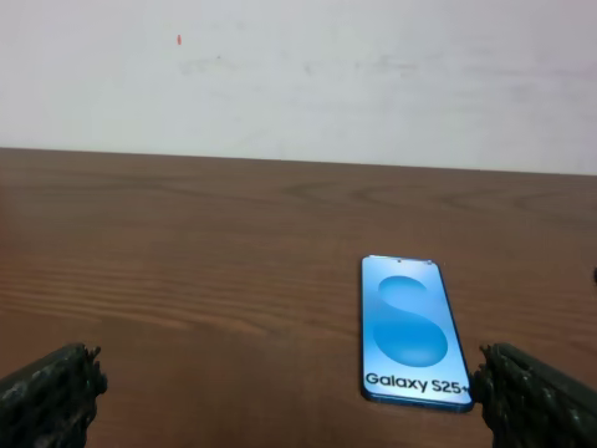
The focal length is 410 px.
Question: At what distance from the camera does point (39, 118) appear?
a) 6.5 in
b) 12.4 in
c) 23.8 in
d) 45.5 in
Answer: c)

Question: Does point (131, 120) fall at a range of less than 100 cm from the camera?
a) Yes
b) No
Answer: a)

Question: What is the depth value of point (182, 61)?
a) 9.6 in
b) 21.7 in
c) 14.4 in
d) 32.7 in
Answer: b)

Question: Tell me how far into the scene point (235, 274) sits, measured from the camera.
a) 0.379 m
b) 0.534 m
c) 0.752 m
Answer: a)

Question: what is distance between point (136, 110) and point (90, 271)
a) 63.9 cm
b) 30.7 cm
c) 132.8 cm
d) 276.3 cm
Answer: b)

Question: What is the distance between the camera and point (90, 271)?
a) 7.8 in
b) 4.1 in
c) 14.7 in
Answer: c)

